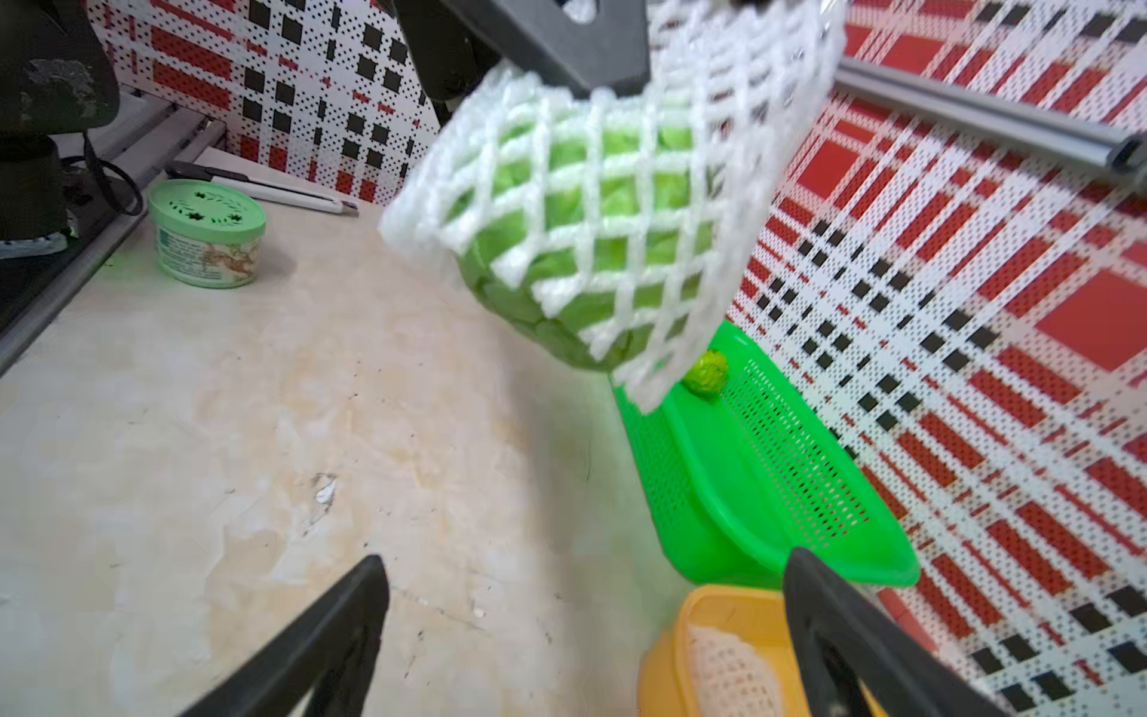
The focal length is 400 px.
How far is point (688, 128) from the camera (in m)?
0.069
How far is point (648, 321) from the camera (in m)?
0.073
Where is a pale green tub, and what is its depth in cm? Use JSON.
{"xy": [206, 232], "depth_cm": 29.7}
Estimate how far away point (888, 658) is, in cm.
6.6
